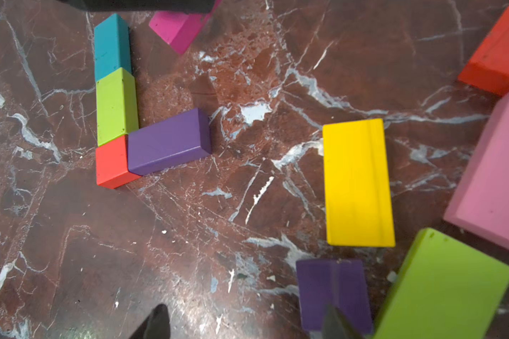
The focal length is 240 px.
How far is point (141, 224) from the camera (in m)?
0.177
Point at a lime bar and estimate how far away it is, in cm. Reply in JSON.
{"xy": [442, 301], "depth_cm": 9.7}
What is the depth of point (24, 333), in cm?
19.5
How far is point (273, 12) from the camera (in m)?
0.176
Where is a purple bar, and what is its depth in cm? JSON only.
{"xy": [174, 141], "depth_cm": 16.3}
